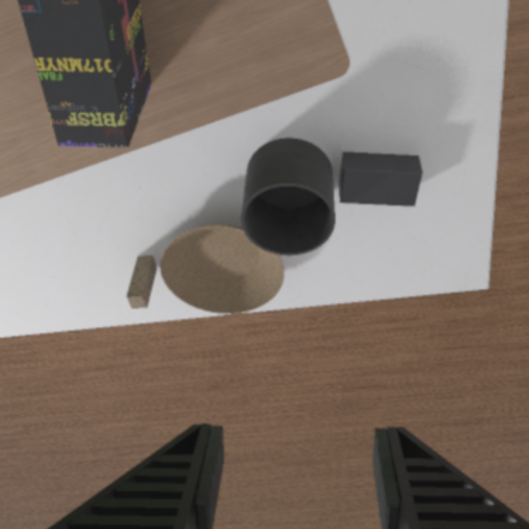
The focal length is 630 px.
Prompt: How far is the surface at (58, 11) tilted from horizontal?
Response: ~0 degrees.

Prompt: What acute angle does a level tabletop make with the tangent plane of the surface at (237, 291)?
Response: ~44 degrees.

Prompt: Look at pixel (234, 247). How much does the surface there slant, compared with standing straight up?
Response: ~90 degrees.

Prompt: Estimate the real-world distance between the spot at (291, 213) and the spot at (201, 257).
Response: ~3.9 inches.

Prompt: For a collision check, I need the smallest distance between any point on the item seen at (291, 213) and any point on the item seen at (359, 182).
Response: ~0.2 inches.

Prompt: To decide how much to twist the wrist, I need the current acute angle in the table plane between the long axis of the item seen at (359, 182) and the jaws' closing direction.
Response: ~3 degrees.

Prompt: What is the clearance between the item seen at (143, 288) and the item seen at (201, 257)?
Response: ~0.5 inches.

